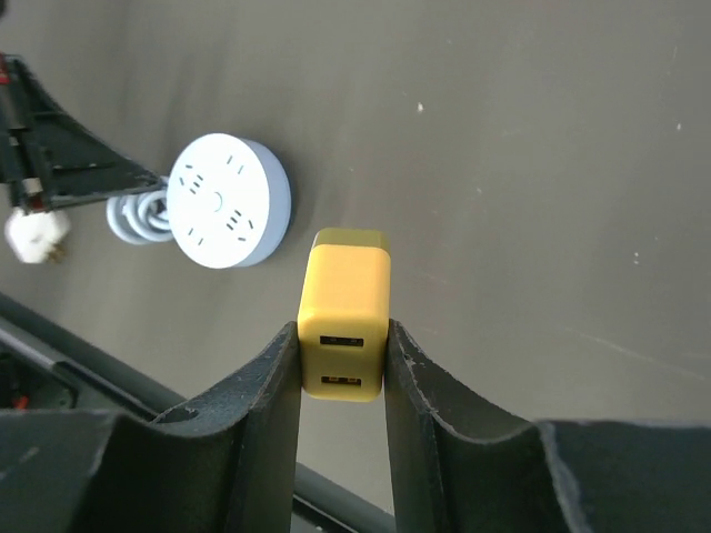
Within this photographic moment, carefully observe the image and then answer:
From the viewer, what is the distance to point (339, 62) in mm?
353

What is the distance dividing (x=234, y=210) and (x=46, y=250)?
10.39 inches

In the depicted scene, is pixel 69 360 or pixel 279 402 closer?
pixel 279 402

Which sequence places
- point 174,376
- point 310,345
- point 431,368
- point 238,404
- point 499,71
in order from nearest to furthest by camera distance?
point 238,404 < point 431,368 < point 310,345 < point 499,71 < point 174,376

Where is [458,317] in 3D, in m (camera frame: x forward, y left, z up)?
(0.318, -0.075, -0.034)

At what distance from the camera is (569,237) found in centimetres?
29.4

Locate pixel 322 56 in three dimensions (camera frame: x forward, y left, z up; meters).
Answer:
(0.358, 0.027, 0.177)

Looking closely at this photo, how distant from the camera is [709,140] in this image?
26.8 centimetres

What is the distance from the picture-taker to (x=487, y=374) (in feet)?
1.020

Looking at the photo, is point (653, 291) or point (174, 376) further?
point (174, 376)

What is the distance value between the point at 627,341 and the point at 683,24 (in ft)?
0.671

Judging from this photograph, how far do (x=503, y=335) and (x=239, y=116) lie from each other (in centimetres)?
28.8

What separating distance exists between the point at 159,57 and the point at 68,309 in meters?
0.275

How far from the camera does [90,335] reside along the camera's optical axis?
1.454 ft

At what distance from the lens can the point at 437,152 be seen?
325 mm

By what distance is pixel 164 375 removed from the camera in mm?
409

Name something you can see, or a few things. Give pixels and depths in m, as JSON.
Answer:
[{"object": "yellow plug", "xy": [347, 279], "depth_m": 0.134}]

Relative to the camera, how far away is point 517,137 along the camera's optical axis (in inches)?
12.05
